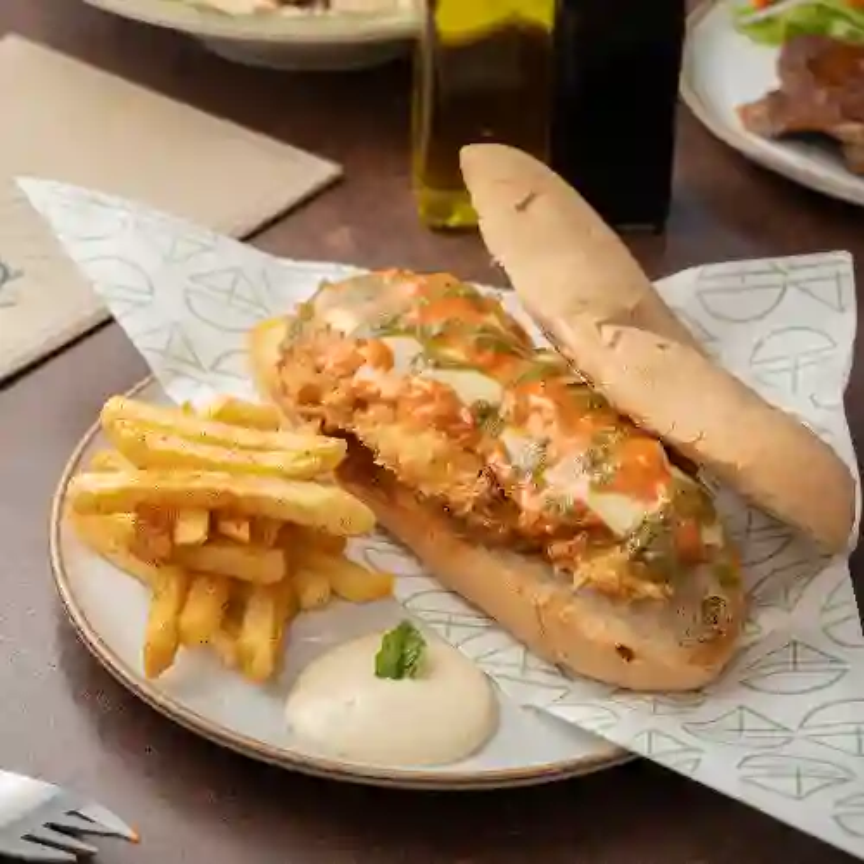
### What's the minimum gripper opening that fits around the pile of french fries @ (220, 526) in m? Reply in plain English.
To fit around the pile of french fries @ (220, 526), the fingers should spread 0.109 m.

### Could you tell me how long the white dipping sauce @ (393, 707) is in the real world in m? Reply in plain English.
The actual length of the white dipping sauce @ (393, 707) is close to 0.071 m.

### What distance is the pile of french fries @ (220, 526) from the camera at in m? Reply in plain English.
From the viewpoint of this photo, the pile of french fries @ (220, 526) is 0.851 m away.

